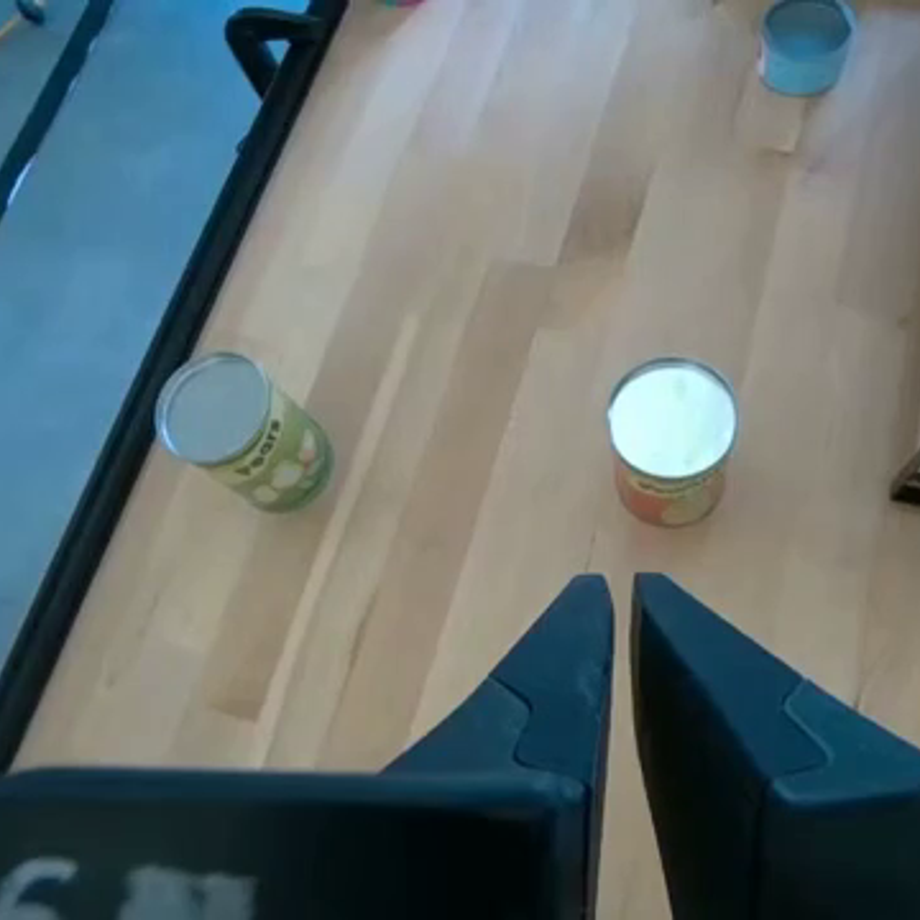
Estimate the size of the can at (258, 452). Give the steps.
Physical span: about 11.1 cm
Edges: (177, 371), (307, 501)
Apparent span = sqrt((307 - 177)^2 + (501 - 371)^2) = 184 px
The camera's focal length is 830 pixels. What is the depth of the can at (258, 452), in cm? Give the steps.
Depth = focal length * physical span / apparent span = 830 * 11.1 / 184 = 50.1 cm
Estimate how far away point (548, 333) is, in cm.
55.7
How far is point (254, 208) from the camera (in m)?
0.62
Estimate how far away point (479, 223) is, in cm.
59.3
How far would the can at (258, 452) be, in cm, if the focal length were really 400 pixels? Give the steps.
Depth = focal length * physical span / apparent span = 400 * 11.1 / 184 = 24.1 cm
